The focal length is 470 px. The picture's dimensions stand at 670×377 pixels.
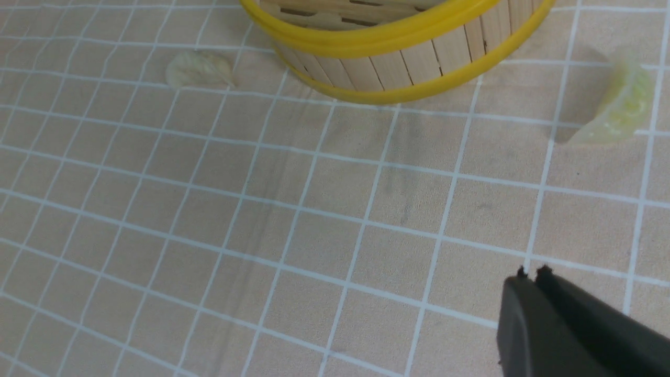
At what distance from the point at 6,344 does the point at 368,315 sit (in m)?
0.339

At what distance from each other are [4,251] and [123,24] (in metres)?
0.263

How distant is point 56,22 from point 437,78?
1.680 ft

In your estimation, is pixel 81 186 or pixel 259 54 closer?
pixel 259 54

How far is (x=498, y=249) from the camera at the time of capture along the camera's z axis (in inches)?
10.83

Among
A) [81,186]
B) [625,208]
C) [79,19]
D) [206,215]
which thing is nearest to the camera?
[625,208]

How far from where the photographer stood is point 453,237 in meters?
0.288

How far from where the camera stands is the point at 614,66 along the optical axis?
0.272 meters

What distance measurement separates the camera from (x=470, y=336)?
0.265 meters

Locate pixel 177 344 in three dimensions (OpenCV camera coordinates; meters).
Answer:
(-0.119, 0.105, 0.340)

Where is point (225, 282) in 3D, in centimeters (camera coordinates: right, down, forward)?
(-8.6, 6.1, 34.3)

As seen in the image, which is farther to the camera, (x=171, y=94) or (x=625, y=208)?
(x=171, y=94)

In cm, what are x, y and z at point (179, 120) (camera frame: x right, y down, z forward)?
(-14.8, -6.9, 42.6)

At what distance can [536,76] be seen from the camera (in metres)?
0.304

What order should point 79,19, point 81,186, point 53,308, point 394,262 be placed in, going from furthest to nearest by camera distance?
point 79,19, point 81,186, point 53,308, point 394,262

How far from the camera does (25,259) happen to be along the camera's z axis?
447 mm

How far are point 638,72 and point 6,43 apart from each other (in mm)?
713

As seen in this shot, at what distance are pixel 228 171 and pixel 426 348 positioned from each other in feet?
0.680

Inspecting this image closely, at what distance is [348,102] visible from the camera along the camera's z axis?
1.167ft

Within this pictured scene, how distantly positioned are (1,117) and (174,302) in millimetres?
382

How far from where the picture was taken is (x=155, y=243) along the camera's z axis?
38.5cm

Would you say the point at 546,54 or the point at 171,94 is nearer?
the point at 546,54

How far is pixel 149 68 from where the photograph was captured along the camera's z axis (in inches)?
18.55
